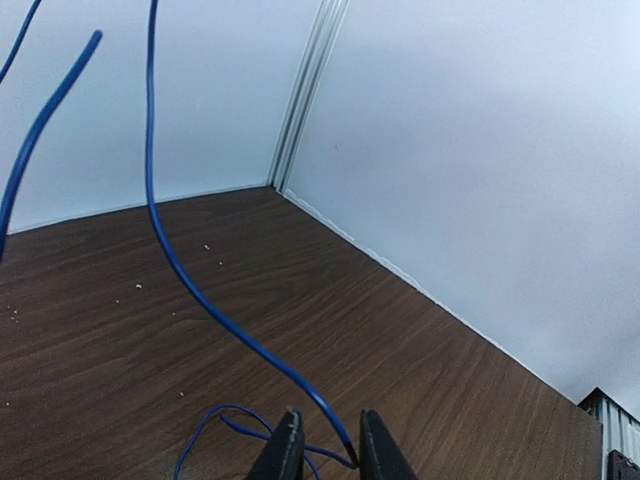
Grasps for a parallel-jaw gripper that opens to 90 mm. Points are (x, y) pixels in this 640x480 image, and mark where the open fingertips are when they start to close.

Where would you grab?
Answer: [[218, 340], [242, 328]]

